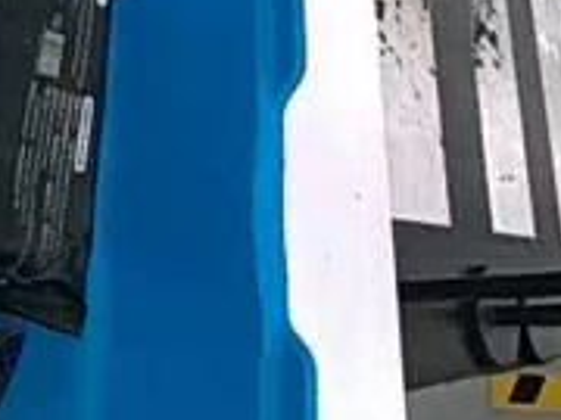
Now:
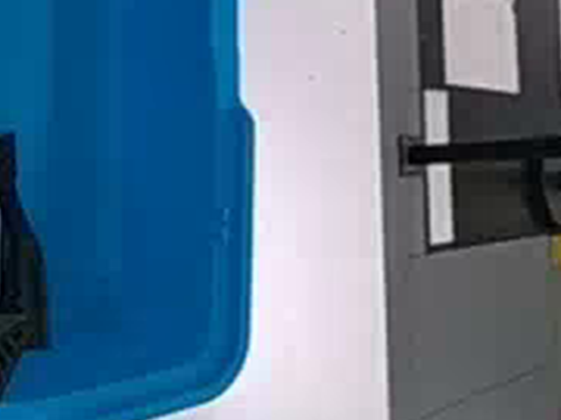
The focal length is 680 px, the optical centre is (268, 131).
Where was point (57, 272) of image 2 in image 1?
out of view
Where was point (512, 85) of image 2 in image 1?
[445, 218]
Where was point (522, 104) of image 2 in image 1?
[455, 236]
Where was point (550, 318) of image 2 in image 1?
out of view
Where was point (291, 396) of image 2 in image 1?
out of view
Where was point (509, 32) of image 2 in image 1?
[438, 165]
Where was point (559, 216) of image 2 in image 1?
[495, 352]
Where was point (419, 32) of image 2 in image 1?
hidden
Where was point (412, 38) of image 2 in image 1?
hidden
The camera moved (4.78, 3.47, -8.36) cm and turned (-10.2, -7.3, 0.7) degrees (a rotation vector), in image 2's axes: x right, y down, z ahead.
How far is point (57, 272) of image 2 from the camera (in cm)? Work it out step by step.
Match in image 1: out of view, so can't triangulate
Depth ≈ 30.6 cm
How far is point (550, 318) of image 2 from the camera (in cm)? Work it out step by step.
Match in image 1: out of view, so can't triangulate
Depth ≈ 212.7 cm
